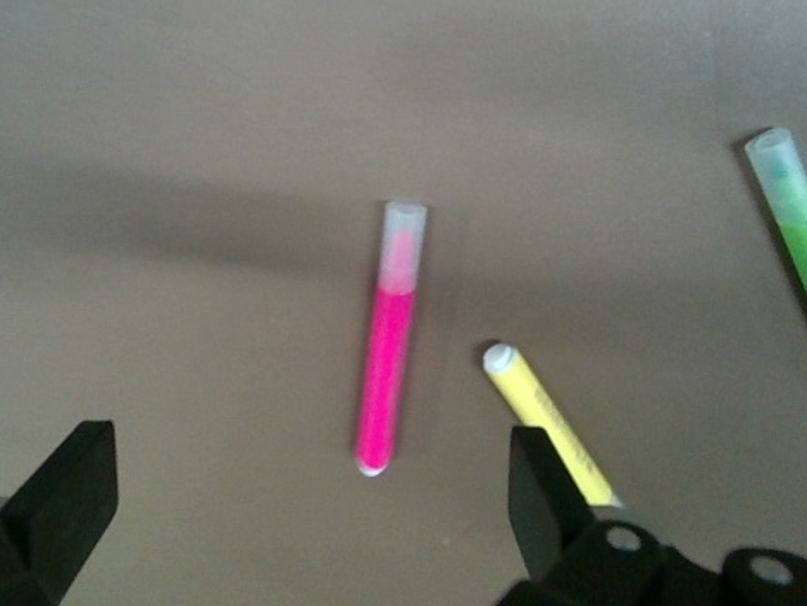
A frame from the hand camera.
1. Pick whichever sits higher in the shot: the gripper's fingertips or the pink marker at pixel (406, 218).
The pink marker at pixel (406, 218).
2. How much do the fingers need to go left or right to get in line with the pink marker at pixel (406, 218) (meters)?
0.030 meters to the right.
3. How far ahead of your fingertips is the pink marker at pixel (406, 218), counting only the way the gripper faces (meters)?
0.105 meters.
